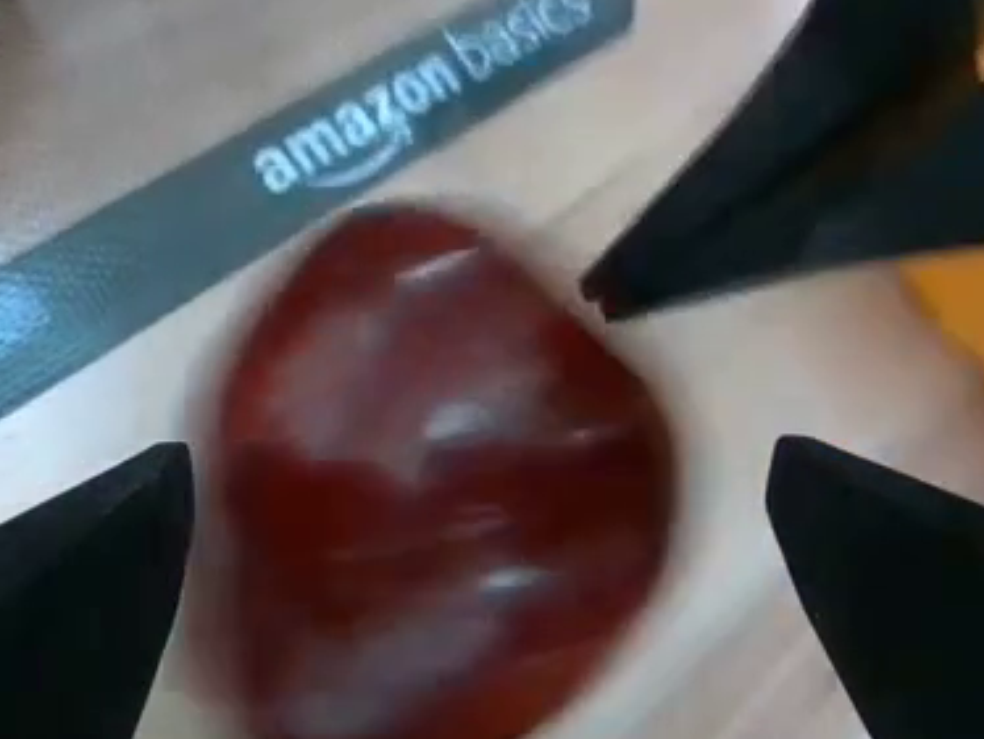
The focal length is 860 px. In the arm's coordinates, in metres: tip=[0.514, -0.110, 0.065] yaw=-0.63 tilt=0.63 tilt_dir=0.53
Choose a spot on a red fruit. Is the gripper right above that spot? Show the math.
Red fruit: at (443, 466)
Going straight down, the gripper lands at: (431, 486)
Gap right in the picture ≈ 0.003 m
Gap up in the picture ≈ 0.003 m
Picture right, in the arm's axes = (cos(yaw), sin(yaw)) = (cos(-0.63), sin(-0.63)) = (0.808, -0.589)
Picture up, in the arm's axes = (-sin(yaw), cos(yaw)) = (0.589, 0.808)
Move = gap right × picture right + gap up × picture up = 0.003 × (0.808, -0.589) + 0.003 × (0.589, 0.808) = (0.004, 0.001) m
Goal = tip + move = (0.514, -0.110) + (0.004, 0.001) = (0.518, -0.109) m
Distance to move = √(0.004² + 0.001²) = 0.004 m
Lined up (within 0.02 m)? 0.004 < 0.02, so yes
